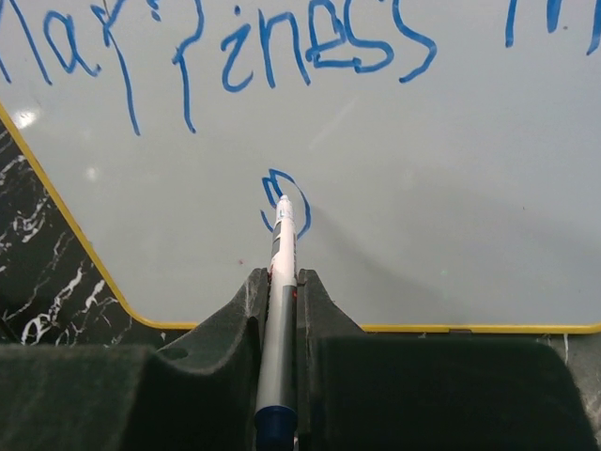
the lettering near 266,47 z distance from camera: 187 mm
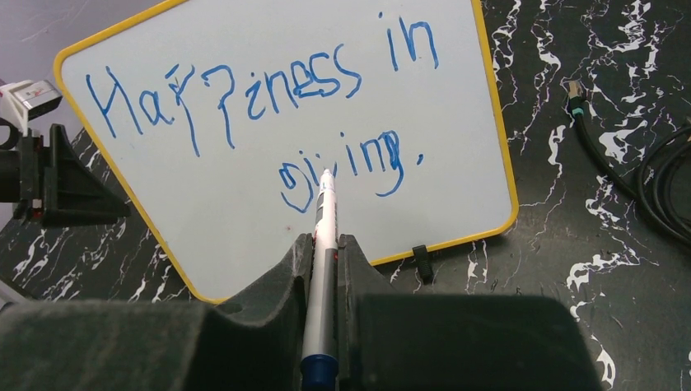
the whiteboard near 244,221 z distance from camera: 344 mm
